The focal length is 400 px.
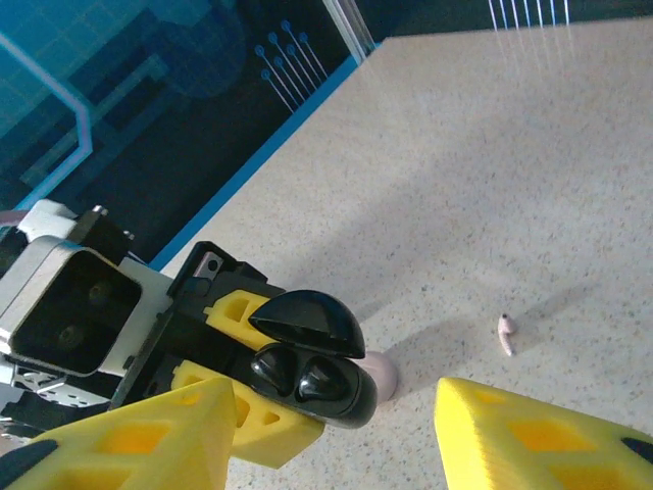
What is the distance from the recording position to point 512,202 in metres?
0.407

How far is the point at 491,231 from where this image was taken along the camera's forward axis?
1.310 ft

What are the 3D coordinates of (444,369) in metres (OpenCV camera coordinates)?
(0.099, 0.102, 0.340)

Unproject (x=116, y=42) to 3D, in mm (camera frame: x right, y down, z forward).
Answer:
(-339, -332, 635)

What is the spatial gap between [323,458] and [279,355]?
0.251 metres

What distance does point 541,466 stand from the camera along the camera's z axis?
5.6cm

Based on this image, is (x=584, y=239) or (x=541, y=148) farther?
(x=541, y=148)

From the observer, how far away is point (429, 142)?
1.757 ft

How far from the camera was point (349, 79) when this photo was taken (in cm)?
78.5

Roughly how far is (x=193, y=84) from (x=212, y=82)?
0.121 feet

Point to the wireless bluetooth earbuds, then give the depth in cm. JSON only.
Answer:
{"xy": [296, 378], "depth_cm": 13.9}

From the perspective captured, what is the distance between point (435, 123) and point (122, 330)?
1.614 ft

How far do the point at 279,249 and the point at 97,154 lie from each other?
375 millimetres

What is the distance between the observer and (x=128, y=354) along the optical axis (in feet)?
0.618

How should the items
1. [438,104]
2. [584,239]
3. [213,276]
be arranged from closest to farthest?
[213,276], [584,239], [438,104]

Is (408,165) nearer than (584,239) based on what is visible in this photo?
No

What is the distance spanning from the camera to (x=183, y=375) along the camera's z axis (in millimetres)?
164

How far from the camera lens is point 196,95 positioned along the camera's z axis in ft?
2.391
